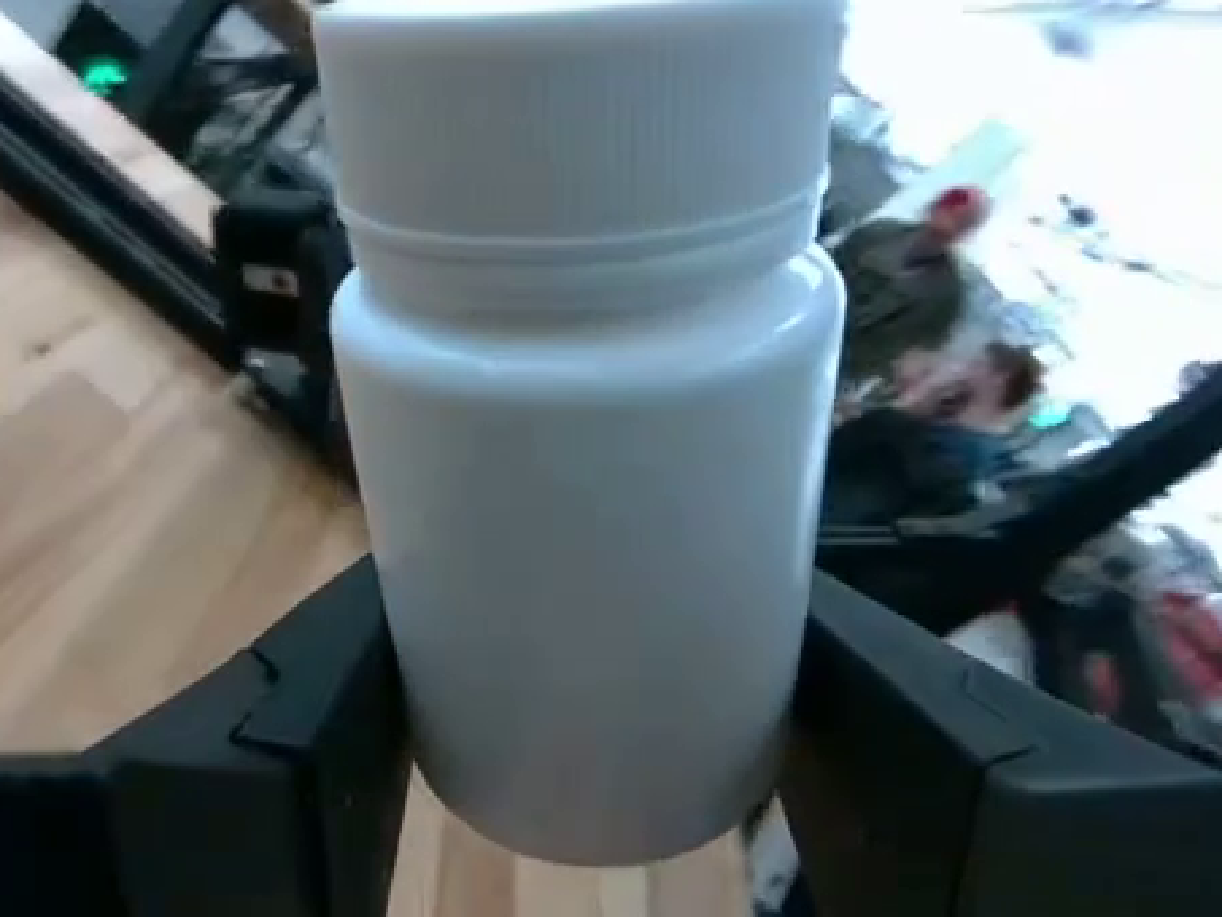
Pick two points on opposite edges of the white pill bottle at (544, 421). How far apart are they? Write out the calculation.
Actual size ≈ 3.6 cm
Opposite edges: (350, 430), (830, 408)
Size in the image = √((830 - 350)² + (430 - 408)²) = 481 px
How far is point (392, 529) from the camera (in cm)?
6.9
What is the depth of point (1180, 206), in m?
3.551
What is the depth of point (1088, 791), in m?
0.053
